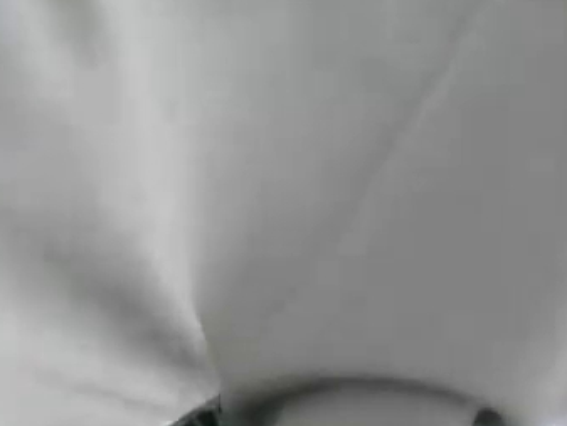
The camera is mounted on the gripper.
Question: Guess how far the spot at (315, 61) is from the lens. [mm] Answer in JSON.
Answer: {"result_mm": 148}

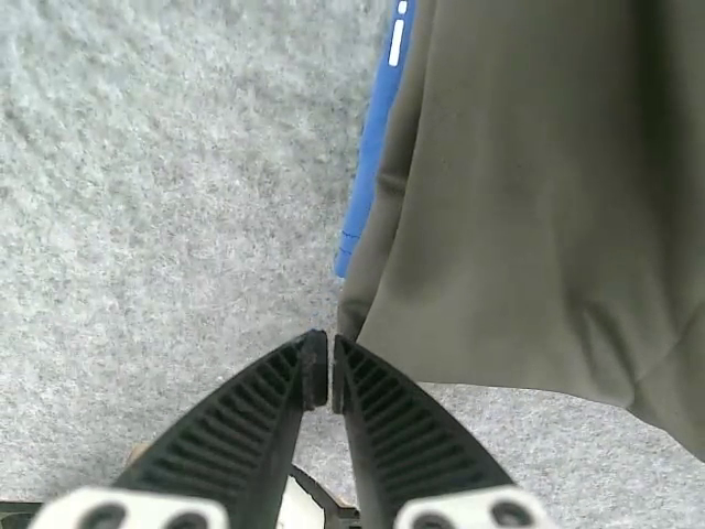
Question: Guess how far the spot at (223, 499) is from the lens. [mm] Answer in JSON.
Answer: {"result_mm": 79}

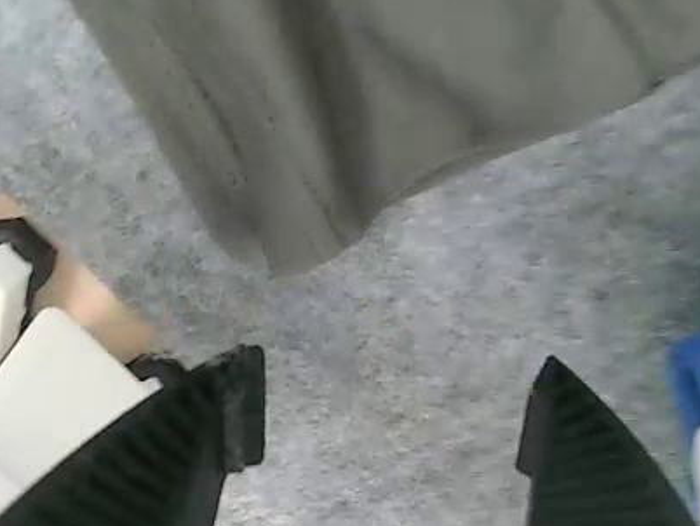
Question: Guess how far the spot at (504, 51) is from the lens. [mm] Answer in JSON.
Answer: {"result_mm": 168}

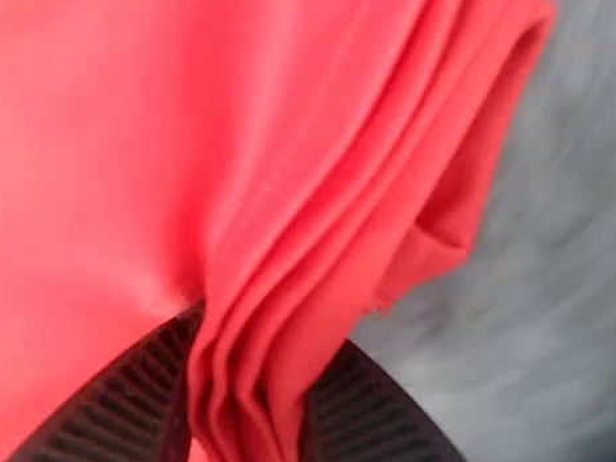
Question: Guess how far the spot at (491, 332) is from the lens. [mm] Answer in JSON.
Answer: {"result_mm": 144}

